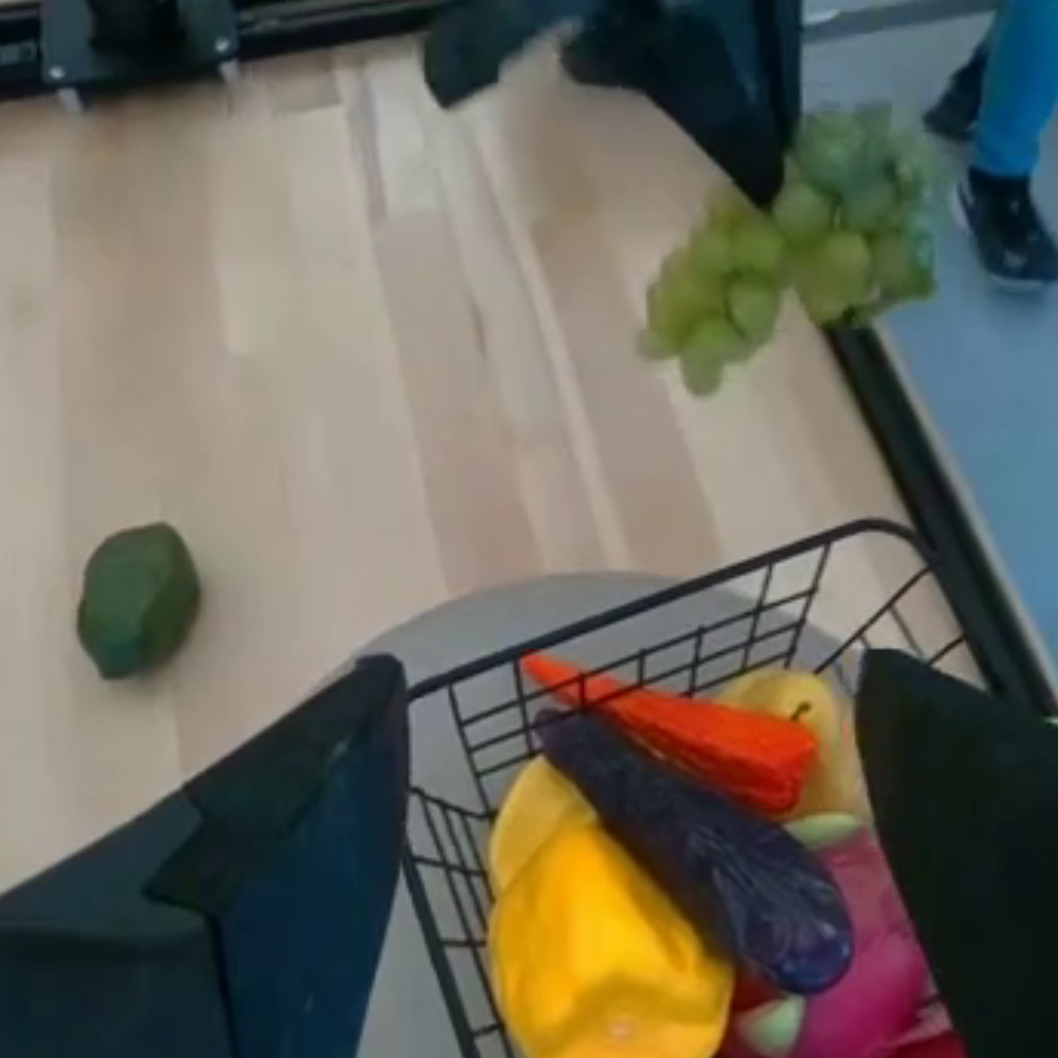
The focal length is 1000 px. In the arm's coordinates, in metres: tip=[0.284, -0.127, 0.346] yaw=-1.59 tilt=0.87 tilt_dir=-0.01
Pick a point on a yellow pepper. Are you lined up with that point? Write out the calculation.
Yellow pepper: at (613, 985)
Where the gripper would land if it went straight down: (582, 952)
Offset right in the picture ≈ 0.009 m
Offset up in the picture ≈ -0.009 m
Picture right, in the arm's axes = (cos(yaw), sin(yaw)) = (cos(-1.59), sin(-1.59)) = (-0.019, -1.000)
Picture up, in the arm's axes = (-sin(yaw), cos(yaw)) = (1.000, -0.019)
Move = offset right × picture right + offset up × picture up = 0.009 × (-0.019, -1.000) + (-0.009) × (1.000, -0.019) = (-0.009, -0.009) m
Target = tip + move = (0.284, -0.127) + (-0.009, -0.009) = (0.275, -0.136) m
Length of the move = √((-0.009)² + (-0.009)²) = 0.013 m
Lined up (within 0.02 m)? 0.013 < 0.02, so yes
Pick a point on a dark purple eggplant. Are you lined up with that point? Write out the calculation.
Dark purple eggplant: at (742, 878)
Where the gripper would land if it went straight down: (582, 952)
Offset right in the picture ≈ 0.050 m
Offset up in the picture ≈ 0.020 m
Picture right, in the arm's axes = (cos(yaw), sin(yaw)) = (cos(-1.59), sin(-1.59)) = (-0.019, -1.000)
Picture up, in the arm's axes = (-sin(yaw), cos(yaw)) = (1.000, -0.019)
Move = offset right × picture right + offset up × picture up = 0.050 × (-0.019, -1.000) + 0.020 × (1.000, -0.019) = (0.019, -0.050) m
Target = tip + move = (0.284, -0.127) + (0.019, -0.050) = (0.303, -0.177) m
Length of the move = √(0.019² + (-0.050)²) = 0.053 m
Lined up (within 0.02 m)? 0.053 ≥ 0.02, so no
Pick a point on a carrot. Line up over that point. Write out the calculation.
Carrot: at (748, 751)
Where the gripper would land if it went straight down: (582, 952)
Offset right in the picture ≈ 0.064 m
Offset up in the picture ≈ 0.072 m
Picture right, in the arm's axes = (cos(yaw), sin(yaw)) = (cos(-1.59), sin(-1.59)) = (-0.019, -1.000)
Picture up, in the arm's axes = (-sin(yaw), cos(yaw)) = (1.000, -0.019)
Move = offset right × picture right + offset up × picture up = 0.064 × (-0.019, -1.000) + 0.072 × (1.000, -0.019) = (0.071, -0.065) m
Target = tip + move = (0.284, -0.127) + (0.071, -0.065) = (0.355, -0.192) m
Length of the move = √(0.071² + (-0.065)²) = 0.096 m
Lined up before moving (within 0.02 m)? 0.096 ≥ 0.02, so no
